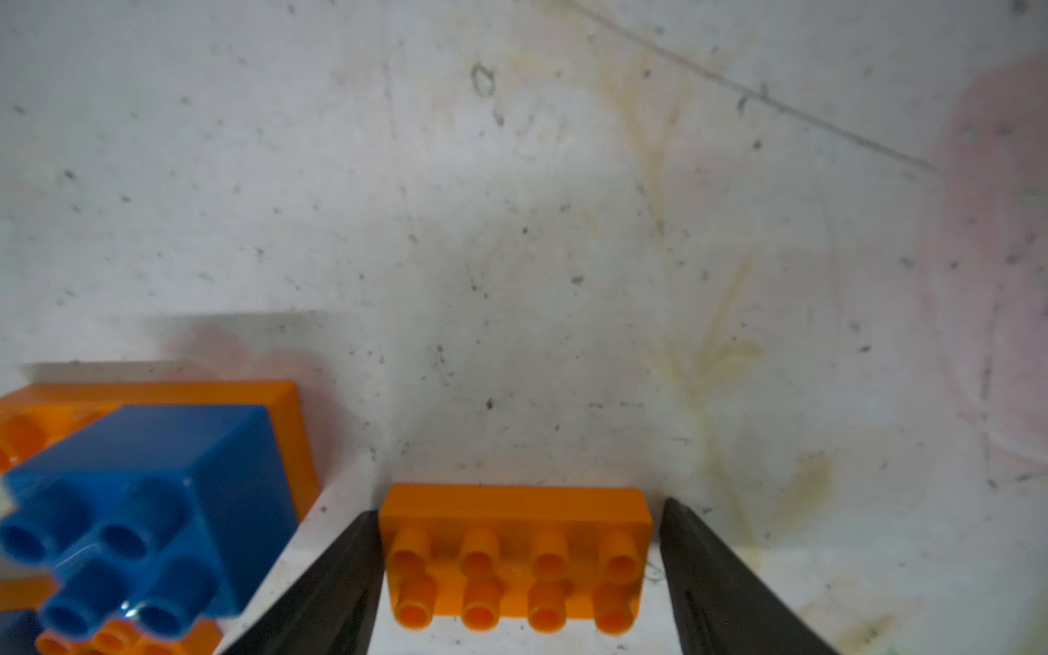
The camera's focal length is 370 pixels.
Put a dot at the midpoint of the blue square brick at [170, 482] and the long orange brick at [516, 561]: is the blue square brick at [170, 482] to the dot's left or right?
left
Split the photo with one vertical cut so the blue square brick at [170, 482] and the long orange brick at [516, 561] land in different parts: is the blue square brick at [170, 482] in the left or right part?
left
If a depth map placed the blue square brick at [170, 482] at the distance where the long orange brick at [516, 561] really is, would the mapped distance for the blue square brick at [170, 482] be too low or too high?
too high
